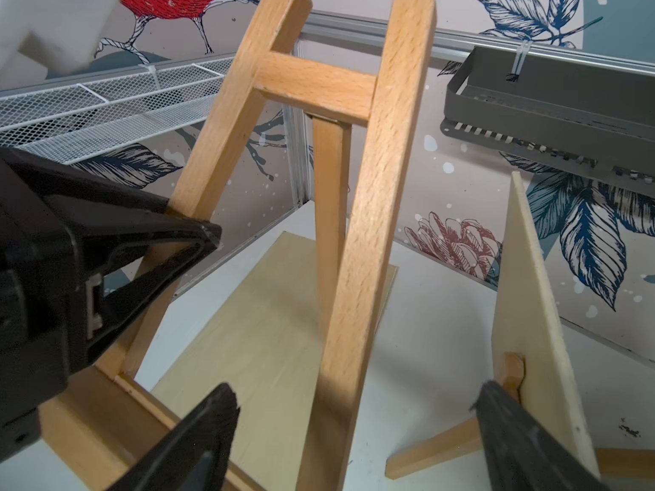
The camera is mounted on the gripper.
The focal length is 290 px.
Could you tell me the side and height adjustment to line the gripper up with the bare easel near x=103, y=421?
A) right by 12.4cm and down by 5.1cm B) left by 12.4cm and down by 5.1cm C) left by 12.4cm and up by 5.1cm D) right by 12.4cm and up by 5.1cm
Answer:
B
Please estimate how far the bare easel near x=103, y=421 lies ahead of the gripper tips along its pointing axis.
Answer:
2.2cm
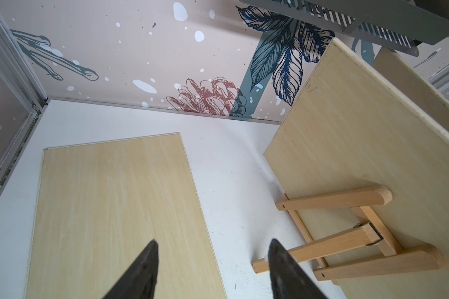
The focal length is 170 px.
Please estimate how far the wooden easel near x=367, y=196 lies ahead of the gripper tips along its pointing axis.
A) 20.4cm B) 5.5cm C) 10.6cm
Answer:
C
